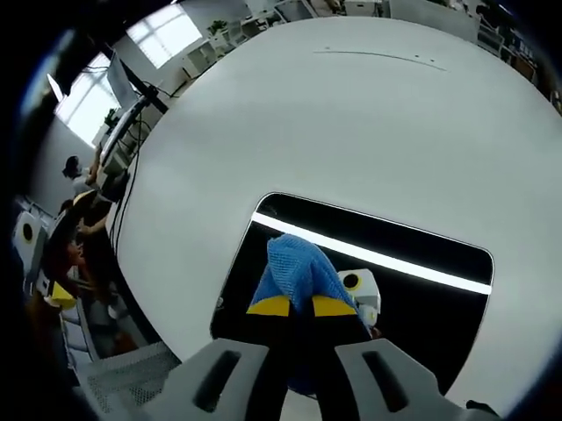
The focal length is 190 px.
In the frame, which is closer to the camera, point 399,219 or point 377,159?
point 399,219

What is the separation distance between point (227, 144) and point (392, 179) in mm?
204

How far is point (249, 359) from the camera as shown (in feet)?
0.163

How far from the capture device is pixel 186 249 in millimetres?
186

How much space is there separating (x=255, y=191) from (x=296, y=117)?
0.110 metres

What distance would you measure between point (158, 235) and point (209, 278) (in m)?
0.120

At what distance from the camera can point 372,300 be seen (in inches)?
4.37

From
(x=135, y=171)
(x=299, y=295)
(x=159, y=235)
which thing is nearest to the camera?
(x=299, y=295)

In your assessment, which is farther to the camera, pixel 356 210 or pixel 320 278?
pixel 356 210

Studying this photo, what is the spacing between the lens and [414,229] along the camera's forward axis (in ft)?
0.405

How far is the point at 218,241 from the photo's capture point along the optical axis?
0.579 ft

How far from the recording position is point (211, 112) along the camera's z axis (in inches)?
11.64

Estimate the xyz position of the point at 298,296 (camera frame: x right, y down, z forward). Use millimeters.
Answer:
(4, 44, 92)

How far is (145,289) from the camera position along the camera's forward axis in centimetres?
18.9

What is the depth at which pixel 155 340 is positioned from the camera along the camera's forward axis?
15.8 centimetres

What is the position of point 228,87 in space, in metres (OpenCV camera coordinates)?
(-0.138, -0.281, 0.325)

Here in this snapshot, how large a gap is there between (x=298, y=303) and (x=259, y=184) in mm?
128

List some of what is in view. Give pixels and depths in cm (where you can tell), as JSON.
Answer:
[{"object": "blue cleaning cloth", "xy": [299, 267], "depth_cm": 9.5}, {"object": "dark mirror", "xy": [421, 298]}, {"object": "round white table", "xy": [351, 114], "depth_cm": 18.7}]
